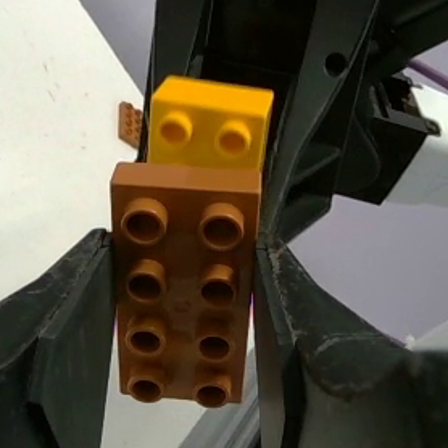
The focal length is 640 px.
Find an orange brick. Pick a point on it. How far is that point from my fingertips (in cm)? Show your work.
Where the fingertips would meet: pixel (185, 246), depth ≈ 14.9 cm
Orange brick: pixel (215, 116), depth ≈ 15.7 cm
Forward = object depth - fingertip depth = 15.7 - 14.9 = 0.8 cm
Right of the fingertips ≈ 0.7 cm
Down from the fingertips ≈ -3.1 cm
Total distance = sqrt(forward^2 + right^2 + down^2) = sqrt(0.8^2 + 0.7^2 + (-3.1)^2) = 3.3 cm
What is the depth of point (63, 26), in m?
0.813
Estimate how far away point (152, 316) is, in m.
0.151
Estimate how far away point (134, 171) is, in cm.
13.9
